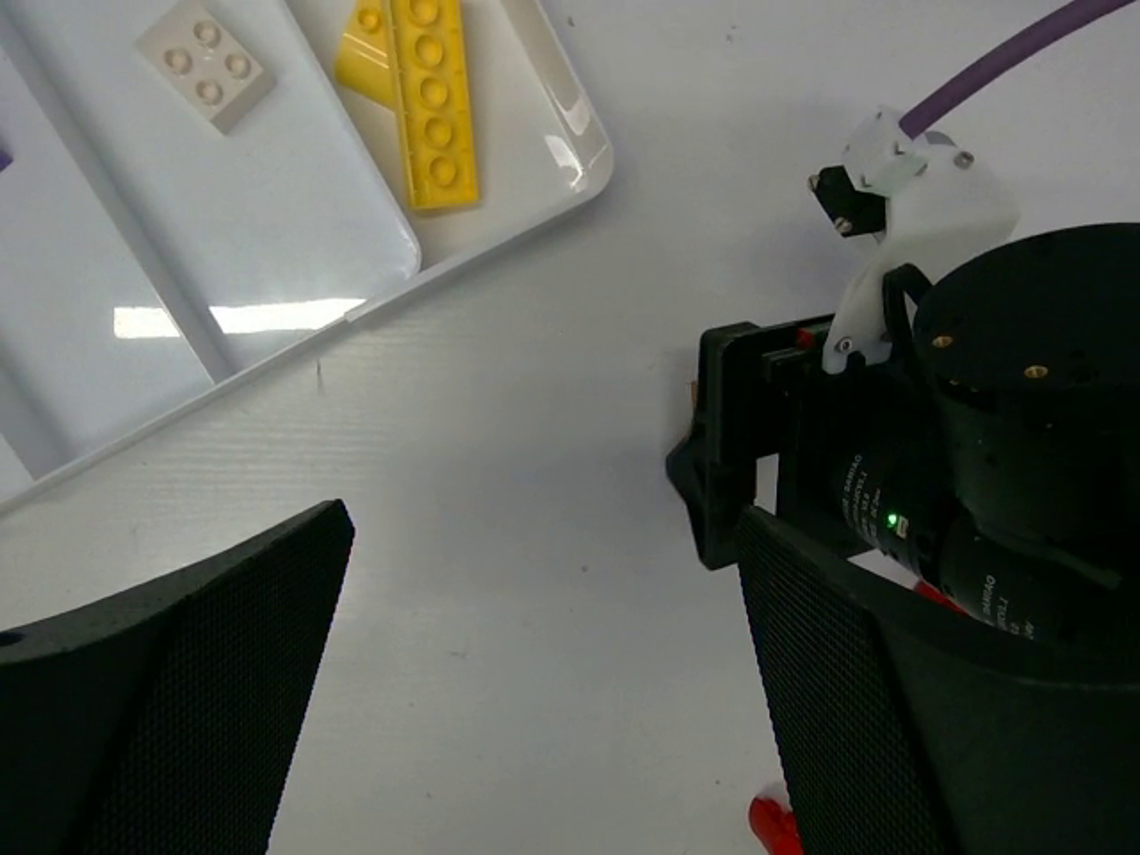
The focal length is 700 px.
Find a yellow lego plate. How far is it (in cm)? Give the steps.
Location: (424, 27)
Opposite edges: (398, 105), (469, 98)
Span in pixels = √((469 - 398)² + (105 - 98)²) = 71 px
Actual span ≈ 3.1 cm
Distance = focal length · actual span / span in pixels = 700 · 3.1 / 71 = 30.6 cm
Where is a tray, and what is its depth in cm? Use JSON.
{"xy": [540, 138], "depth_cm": 33.0}
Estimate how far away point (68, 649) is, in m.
0.071
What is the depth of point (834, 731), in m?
0.095
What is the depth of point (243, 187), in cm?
30.7
